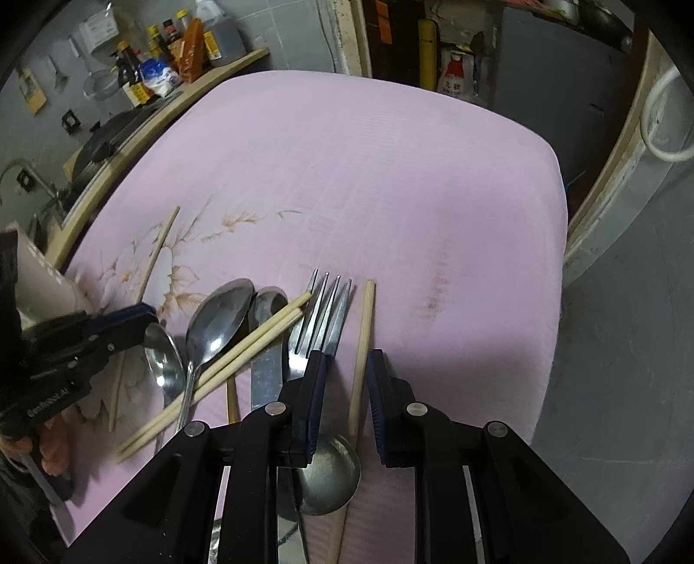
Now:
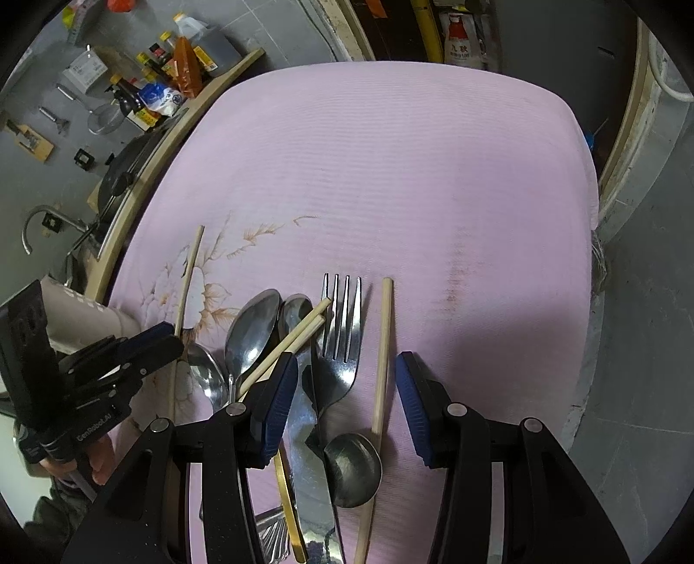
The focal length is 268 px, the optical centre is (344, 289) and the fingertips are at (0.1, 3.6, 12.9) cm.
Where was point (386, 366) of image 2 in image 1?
[364, 366]
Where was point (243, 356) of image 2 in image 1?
[205, 345]
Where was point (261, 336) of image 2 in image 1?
[227, 326]
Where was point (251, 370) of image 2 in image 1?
[214, 360]
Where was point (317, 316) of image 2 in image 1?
[295, 309]
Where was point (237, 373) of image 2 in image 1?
[198, 362]
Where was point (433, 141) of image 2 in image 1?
[427, 158]
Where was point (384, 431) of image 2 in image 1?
[359, 432]
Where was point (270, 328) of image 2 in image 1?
[240, 318]
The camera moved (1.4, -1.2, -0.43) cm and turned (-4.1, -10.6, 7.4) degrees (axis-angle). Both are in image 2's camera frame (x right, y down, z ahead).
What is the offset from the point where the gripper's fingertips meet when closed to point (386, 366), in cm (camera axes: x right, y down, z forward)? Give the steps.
Same point in image 1: (364, 366)
Lens distortion: small
Without the rotation = (364, 366) rotated by (4.1, 10.6, -7.4) degrees = (423, 341)
Parallax in x = 423 - 386 = 37 px
Pixels from centre = 423 - 344 = 79 px
Depth = (focal length * move right - pixels from centre * move ahead) / parallax = (268 * 1.4 - 79 * (-0.43)) / 37 = (375.2 - (-33.97)) / 37 = 409.17 / 37 = 11.1 cm
Right of the camera = (x - centre x) * depth / focal length = (386 - 344) * 11.1 / 268 = 1.7 cm
Down from the camera = (y - centre y) * depth / focal length = (366 - 289) * 11.1 / 268 = 3.2 cm
From the fingertips = (right, down, depth) - fingertips = (1.7, 3.2, 11.1) - (0.1, 3.6, 12.9) = (1.6, -0.4, -1.8) cm
Between the fingers? yes
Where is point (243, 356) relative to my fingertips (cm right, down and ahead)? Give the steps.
Same point in image 1: (205, 345)
Lens distortion: too large to triangulate
Depth by eye ≈ 14.3 cm
Right of the camera ≈ -5.8 cm
Down from the camera ≈ 3.9 cm
From the fingertips = (right, down, depth) - fingertips = (-5.8, 3.9, 14.3) - (0.1, 3.6, 12.9) = (-5.9, 0.3, 1.4) cm
Between the fingers? no
